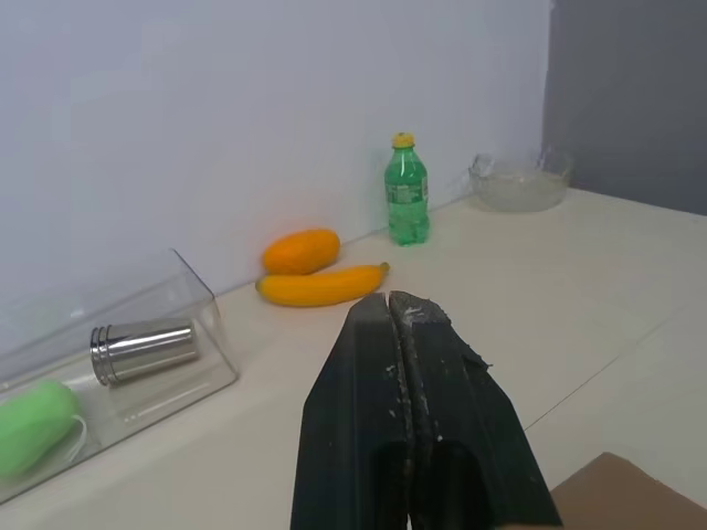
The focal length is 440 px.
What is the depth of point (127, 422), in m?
0.409
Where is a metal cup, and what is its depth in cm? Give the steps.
Pixel: (128, 352)
Endpoints: (92, 358), (195, 345)
Apparent size = sqrt((195 - 92)^2 + (358 - 345)^2) = 104 px
Actual size: about 10.3 cm
Distance = focal length * actual size / apparent size = 440 * 10.3 / 104 = 43.6 cm
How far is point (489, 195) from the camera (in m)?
0.718
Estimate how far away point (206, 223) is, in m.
0.557
